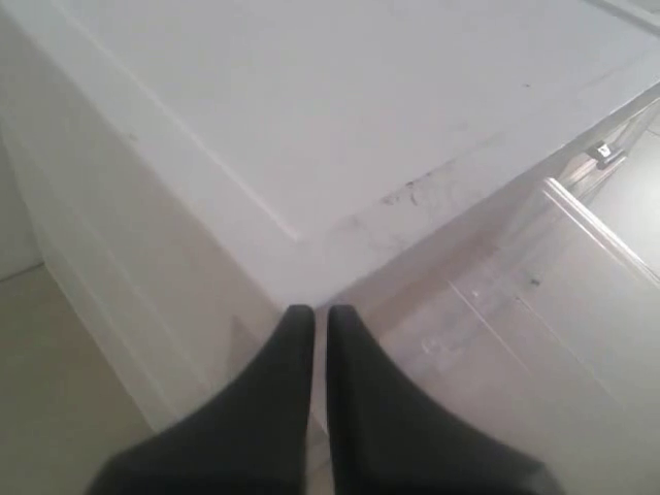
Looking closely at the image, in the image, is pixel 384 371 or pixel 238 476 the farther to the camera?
pixel 384 371

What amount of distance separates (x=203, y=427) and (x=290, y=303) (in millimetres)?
57

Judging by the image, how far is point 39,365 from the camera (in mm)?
350

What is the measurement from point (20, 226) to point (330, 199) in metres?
0.307

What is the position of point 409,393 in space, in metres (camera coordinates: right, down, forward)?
(0.012, 0.024, 0.074)

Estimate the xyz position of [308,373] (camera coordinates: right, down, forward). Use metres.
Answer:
(-0.003, 0.026, 0.088)

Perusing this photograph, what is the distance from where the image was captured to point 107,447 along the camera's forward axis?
32.0 cm

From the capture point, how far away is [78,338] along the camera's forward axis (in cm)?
36.8

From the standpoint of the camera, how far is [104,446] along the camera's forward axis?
0.321m

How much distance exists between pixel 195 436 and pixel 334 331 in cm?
4.1

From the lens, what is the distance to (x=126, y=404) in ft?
1.115

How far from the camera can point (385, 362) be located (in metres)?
0.084

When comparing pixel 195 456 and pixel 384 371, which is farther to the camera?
pixel 384 371

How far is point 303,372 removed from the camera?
84mm

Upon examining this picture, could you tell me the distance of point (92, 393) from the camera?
0.342 meters

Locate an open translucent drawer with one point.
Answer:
(537, 310)

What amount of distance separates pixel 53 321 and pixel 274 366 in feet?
1.150

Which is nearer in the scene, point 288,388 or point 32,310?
point 288,388
